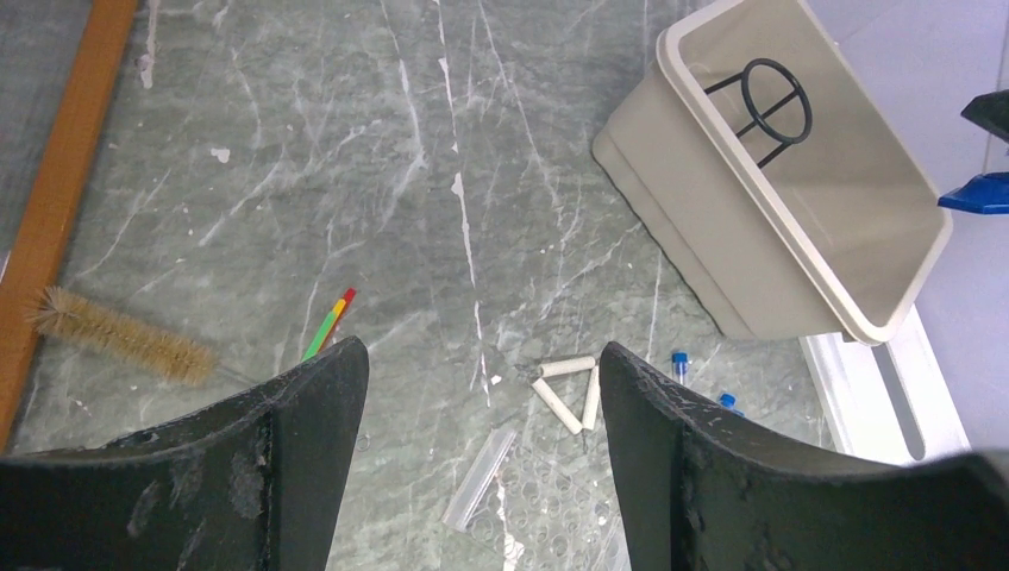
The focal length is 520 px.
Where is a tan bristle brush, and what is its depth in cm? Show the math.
Pixel: (71, 320)
Endpoints: (136, 365), (152, 326)
Size in the image = sqrt((152 - 136)**2 + (365 - 326)**2) = 42 px
Physical size ~ 2.4 cm
Depth = focal length * physical size / size in the image = 520 * 2.4 / 42 = 29.7 cm
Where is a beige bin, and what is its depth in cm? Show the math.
Pixel: (803, 240)
Endpoints: (665, 33), (889, 339)
Size in the image = sqrt((889 - 665)**2 + (339 - 33)**2) = 379 px
Physical size ~ 28.5 cm
Depth = focal length * physical size / size in the image = 520 * 28.5 / 379 = 39.1 cm
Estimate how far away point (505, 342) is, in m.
0.415
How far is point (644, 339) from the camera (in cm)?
47.2
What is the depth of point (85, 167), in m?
0.310
